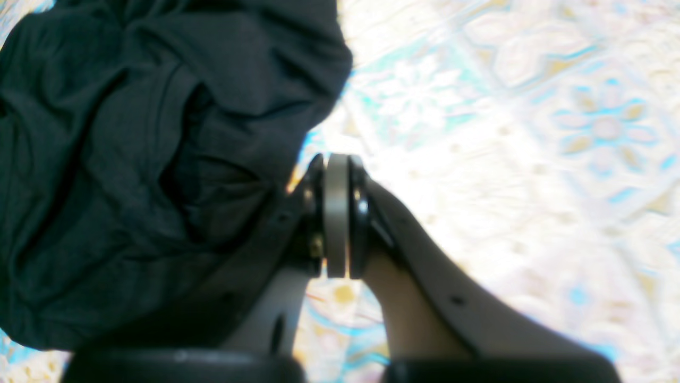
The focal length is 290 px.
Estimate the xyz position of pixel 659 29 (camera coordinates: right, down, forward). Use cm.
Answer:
(21.5, -10.9, 19.1)

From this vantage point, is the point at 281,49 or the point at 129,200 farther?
the point at 281,49

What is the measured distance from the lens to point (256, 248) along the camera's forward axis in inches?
2.87

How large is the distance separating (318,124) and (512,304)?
0.17 m

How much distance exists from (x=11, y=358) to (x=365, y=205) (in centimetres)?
30.1

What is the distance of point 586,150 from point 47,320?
1.206ft

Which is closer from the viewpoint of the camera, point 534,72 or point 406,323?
point 406,323

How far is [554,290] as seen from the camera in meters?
0.16

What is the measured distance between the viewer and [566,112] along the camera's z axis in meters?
0.19

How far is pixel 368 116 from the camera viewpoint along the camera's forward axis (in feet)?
0.71

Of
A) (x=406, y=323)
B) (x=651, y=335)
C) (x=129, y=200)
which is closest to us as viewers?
(x=406, y=323)

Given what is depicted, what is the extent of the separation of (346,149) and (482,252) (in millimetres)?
112

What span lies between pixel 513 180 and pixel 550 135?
0.124 feet

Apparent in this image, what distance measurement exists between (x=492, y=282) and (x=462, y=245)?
26 mm

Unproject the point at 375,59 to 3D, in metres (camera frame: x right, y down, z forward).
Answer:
(0.028, -0.103, 0.225)

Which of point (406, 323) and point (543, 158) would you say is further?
point (543, 158)

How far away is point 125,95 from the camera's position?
8.02 inches

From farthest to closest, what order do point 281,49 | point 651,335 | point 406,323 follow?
point 281,49
point 651,335
point 406,323

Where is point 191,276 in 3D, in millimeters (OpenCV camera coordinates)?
(-97, 55, 189)

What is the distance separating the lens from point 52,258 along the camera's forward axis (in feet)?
0.66

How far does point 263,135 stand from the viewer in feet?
0.70

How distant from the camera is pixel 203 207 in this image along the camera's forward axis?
0.20m

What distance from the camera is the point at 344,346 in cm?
17.5
